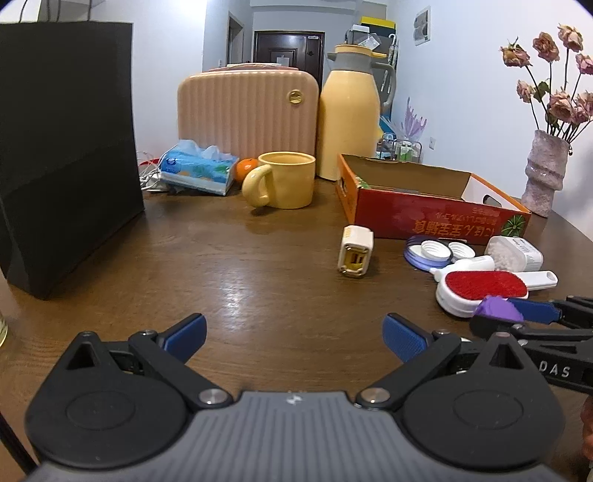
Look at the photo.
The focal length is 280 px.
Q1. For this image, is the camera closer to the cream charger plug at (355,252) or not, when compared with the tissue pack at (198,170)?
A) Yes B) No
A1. A

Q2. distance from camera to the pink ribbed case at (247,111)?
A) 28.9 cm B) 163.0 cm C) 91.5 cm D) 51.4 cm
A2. D

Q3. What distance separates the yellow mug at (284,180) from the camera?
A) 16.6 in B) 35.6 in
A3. A

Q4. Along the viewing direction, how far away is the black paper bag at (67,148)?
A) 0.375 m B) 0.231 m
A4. B

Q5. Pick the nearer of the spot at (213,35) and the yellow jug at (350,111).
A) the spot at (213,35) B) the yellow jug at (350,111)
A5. B

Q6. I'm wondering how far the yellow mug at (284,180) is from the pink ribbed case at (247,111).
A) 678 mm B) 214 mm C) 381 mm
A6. B

